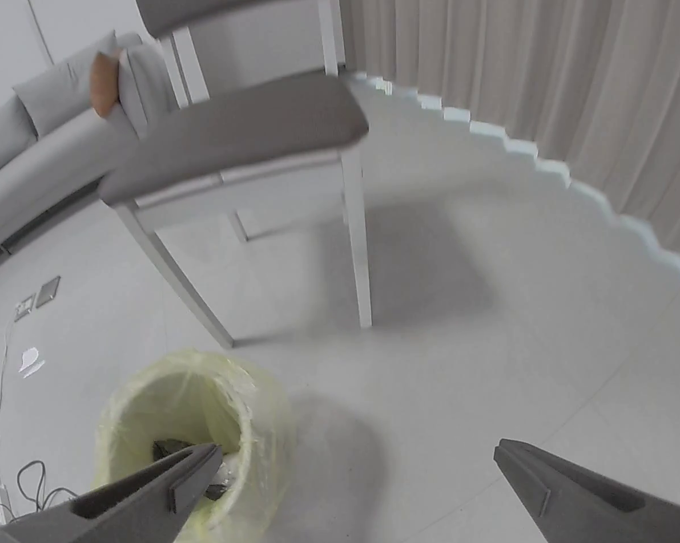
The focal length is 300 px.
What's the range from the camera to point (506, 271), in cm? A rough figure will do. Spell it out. seventy-one centimetres
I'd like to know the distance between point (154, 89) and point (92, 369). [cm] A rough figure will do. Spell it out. one hundred twenty-nine centimetres
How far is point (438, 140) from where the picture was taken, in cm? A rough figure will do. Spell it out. one hundred twenty-five centimetres
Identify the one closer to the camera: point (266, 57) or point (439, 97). point (439, 97)
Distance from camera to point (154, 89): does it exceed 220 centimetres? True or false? false
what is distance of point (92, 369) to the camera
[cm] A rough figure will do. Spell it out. sixty-six centimetres
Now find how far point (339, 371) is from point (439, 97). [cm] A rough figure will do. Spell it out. one hundred sixty-two centimetres
